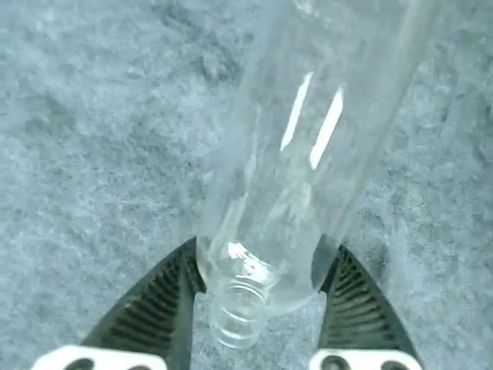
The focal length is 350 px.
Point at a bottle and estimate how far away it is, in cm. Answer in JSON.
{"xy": [331, 68], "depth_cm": 17.1}
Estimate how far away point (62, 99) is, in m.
0.180
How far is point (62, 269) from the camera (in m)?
0.165
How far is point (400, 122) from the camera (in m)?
0.183
